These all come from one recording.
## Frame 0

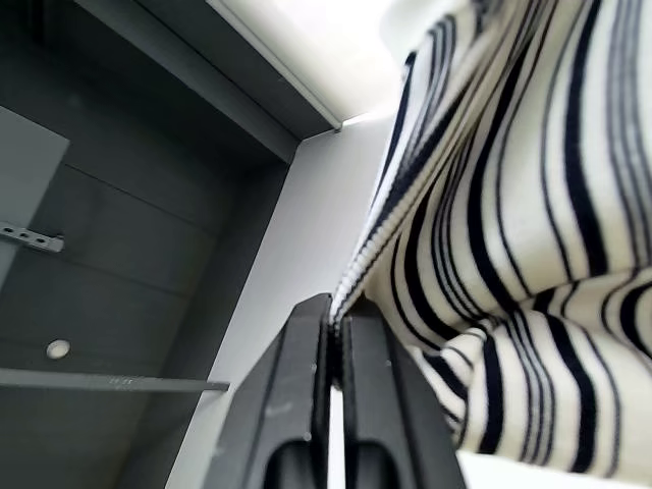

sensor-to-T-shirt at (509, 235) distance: 0.089m
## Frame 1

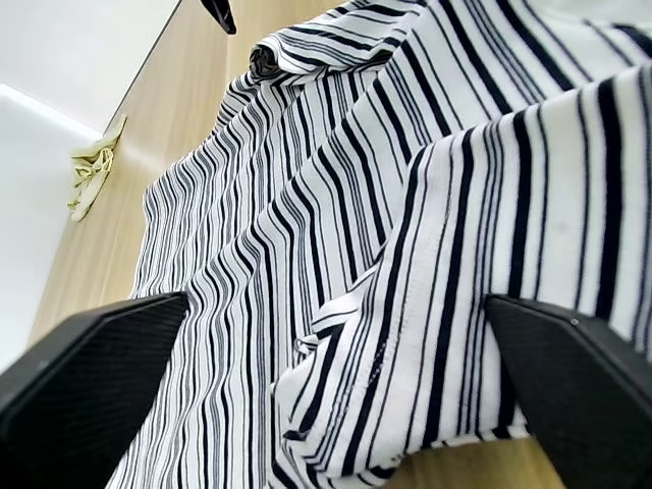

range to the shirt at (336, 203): 0.155m
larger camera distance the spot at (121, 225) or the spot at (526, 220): the spot at (121, 225)
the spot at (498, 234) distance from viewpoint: 0.100m
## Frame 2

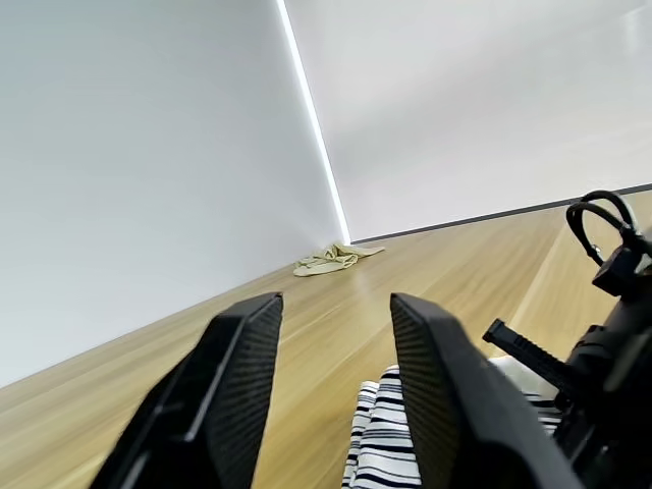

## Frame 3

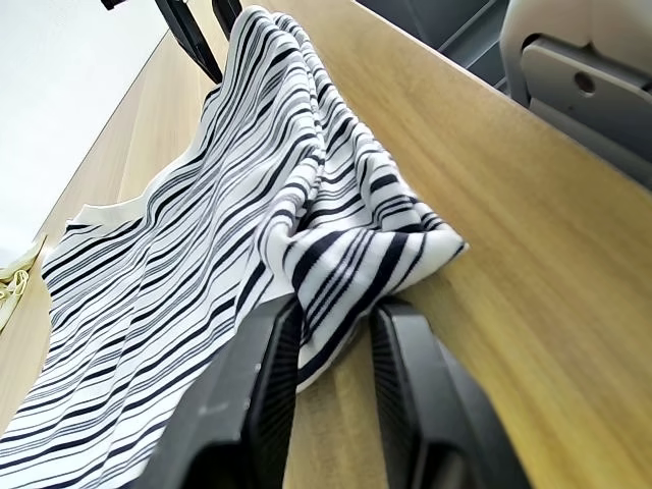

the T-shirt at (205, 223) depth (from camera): 0.180m
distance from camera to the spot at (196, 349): 0.128m
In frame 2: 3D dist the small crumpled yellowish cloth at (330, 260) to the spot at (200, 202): 0.353m
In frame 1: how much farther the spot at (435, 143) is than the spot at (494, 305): 0.025m
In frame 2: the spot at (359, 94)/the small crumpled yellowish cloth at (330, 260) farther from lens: the spot at (359, 94)
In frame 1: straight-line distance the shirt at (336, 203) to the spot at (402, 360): 0.084m
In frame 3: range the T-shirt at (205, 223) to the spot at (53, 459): 0.157m
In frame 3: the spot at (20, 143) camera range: 0.658m
